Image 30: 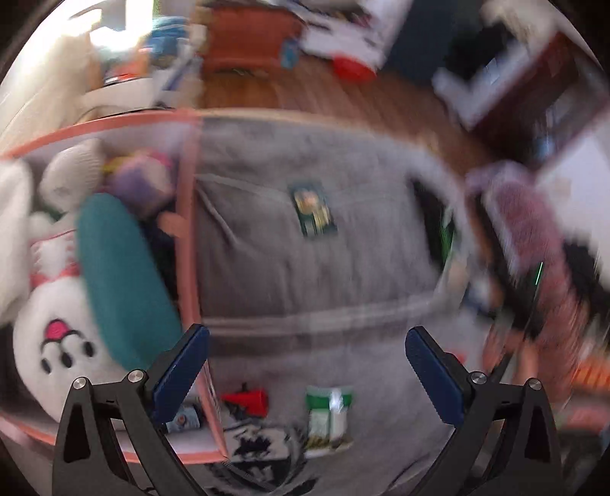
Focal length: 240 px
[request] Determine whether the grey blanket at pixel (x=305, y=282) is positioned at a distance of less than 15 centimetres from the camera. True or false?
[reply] false
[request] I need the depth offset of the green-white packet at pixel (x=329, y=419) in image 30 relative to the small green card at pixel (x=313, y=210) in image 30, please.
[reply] about -9.7 centimetres
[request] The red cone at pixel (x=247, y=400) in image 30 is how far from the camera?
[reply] about 21.4 centimetres
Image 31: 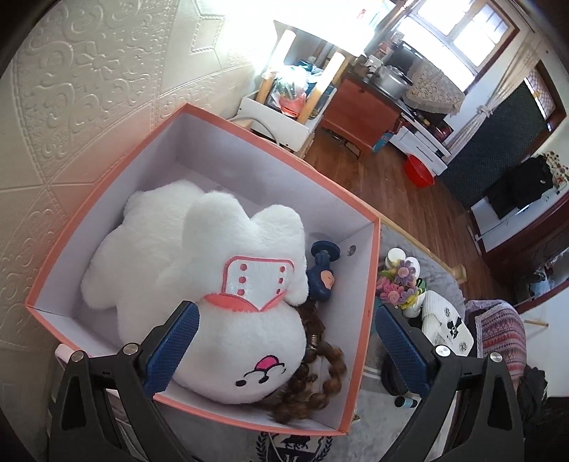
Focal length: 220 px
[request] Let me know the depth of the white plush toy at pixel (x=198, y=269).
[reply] about 15.7 centimetres
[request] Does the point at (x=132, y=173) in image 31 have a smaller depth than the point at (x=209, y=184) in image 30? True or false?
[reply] true
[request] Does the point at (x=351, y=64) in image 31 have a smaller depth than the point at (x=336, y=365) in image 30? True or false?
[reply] false
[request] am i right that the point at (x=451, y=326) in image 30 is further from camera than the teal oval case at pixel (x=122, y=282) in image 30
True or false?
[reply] true
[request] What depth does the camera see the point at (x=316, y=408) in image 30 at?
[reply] about 23.1 centimetres
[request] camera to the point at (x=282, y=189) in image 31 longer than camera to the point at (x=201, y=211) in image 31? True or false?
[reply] true
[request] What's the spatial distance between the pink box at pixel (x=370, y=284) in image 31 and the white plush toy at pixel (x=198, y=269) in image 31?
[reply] about 20.9 centimetres
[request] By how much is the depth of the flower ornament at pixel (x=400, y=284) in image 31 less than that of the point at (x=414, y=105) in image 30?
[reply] 120.5 centimetres
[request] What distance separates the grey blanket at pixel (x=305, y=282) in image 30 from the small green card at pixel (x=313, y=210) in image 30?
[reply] about 10.6 centimetres
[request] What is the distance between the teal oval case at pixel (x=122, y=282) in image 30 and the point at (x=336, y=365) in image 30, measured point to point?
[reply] about 23.6 centimetres
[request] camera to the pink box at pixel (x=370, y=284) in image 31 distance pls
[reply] about 26.5 centimetres
